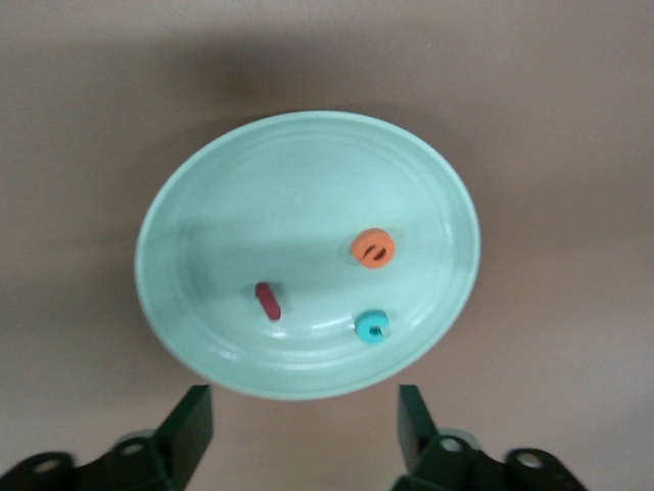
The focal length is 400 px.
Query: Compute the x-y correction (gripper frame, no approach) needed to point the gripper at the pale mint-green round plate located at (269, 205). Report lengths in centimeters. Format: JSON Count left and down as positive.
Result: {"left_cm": 2.4, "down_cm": -8.2}
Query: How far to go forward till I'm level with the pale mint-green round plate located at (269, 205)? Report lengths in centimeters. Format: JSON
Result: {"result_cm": 6.6}
